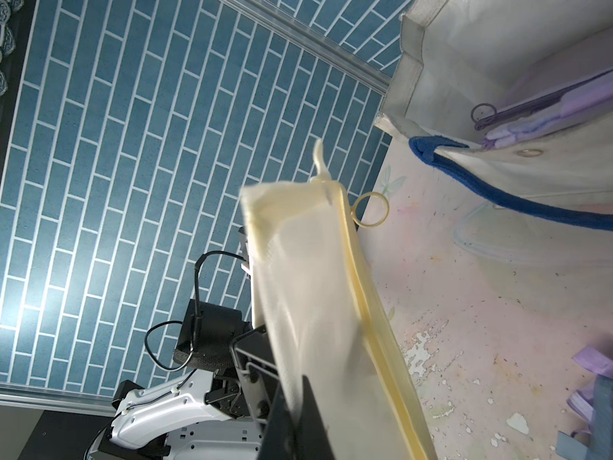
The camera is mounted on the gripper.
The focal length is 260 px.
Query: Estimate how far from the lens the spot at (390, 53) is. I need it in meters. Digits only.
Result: 0.630
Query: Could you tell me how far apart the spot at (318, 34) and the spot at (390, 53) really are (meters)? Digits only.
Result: 0.175
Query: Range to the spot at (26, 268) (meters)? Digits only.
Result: 0.557
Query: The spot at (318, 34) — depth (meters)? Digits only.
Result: 0.636
